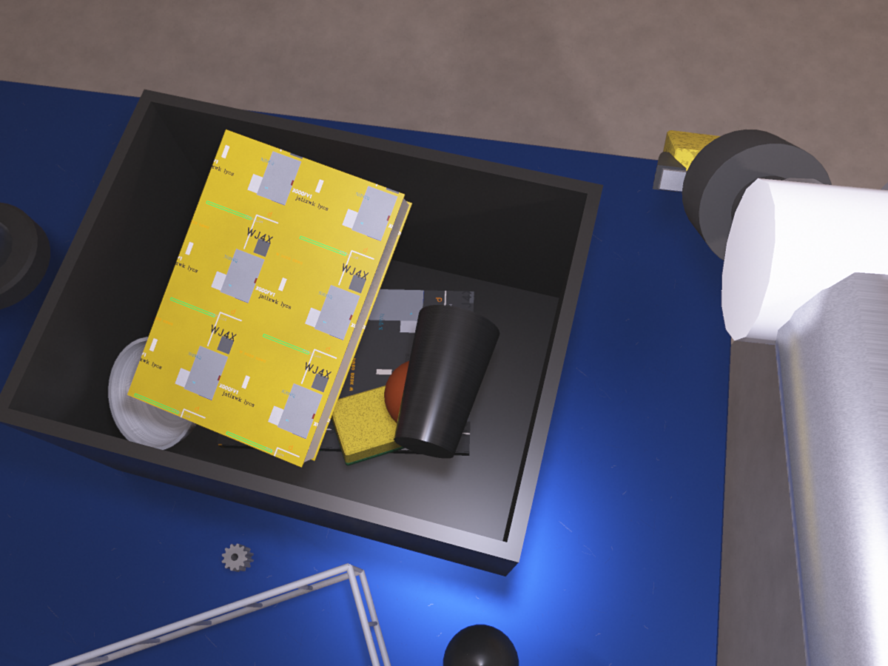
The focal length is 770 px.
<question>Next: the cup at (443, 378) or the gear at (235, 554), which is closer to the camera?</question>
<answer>The cup</answer>
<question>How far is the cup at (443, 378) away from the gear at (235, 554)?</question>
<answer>28.8 cm</answer>
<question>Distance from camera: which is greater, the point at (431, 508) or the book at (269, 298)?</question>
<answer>The point at (431, 508)</answer>
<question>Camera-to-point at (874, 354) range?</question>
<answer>31.5 cm</answer>
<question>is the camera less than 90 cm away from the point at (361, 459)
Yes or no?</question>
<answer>Yes</answer>
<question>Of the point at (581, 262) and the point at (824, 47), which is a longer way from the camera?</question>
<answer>The point at (824, 47)</answer>
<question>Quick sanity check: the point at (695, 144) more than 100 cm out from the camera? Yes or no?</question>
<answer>No</answer>
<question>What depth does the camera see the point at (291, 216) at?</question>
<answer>58.9 cm</answer>
